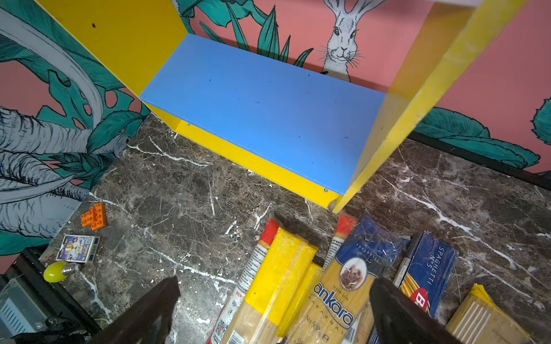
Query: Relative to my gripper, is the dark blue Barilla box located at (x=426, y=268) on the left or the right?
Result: right
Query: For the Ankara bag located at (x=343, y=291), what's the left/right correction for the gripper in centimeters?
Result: right: 12.1
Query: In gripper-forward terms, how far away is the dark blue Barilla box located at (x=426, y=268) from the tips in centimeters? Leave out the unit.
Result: 17.8
